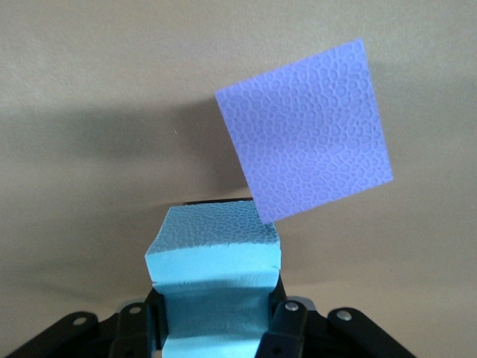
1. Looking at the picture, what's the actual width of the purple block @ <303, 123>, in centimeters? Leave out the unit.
5.4
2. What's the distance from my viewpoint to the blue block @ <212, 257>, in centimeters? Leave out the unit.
11.9
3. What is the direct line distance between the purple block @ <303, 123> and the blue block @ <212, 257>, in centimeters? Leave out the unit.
6.5
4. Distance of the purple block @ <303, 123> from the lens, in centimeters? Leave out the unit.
10.8
